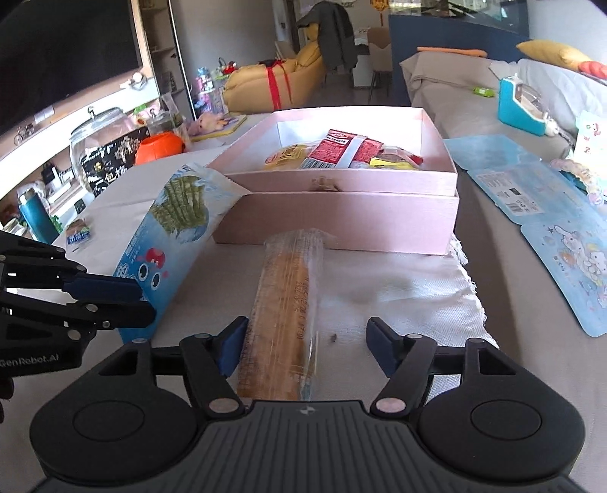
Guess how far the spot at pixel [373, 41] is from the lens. 2.26 metres
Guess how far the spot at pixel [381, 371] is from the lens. 0.14 metres
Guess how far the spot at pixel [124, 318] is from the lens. 0.14 metres
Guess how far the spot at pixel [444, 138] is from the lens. 0.71 metres
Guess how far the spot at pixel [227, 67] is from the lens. 3.06 metres
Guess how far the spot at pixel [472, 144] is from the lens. 0.59 metres
